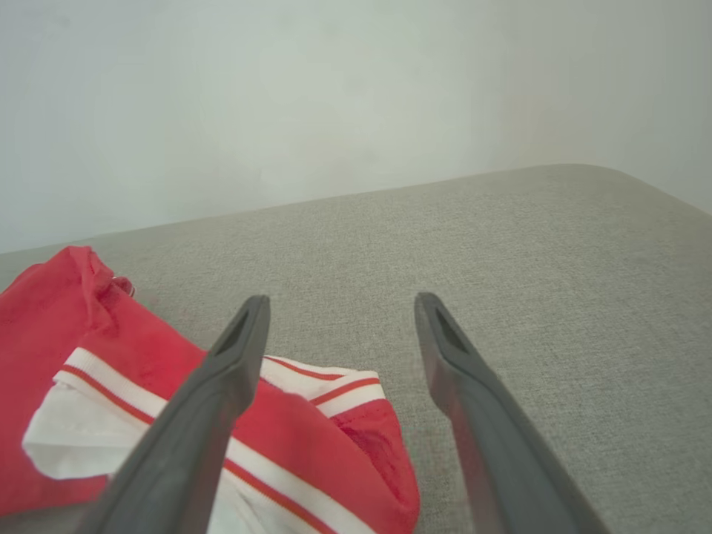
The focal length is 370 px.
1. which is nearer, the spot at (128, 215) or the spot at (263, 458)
spot at (263, 458)
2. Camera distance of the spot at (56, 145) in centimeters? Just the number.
56
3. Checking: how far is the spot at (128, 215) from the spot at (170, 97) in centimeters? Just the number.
21
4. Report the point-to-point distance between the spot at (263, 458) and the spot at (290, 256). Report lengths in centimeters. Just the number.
20
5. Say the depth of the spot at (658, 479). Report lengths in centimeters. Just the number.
14
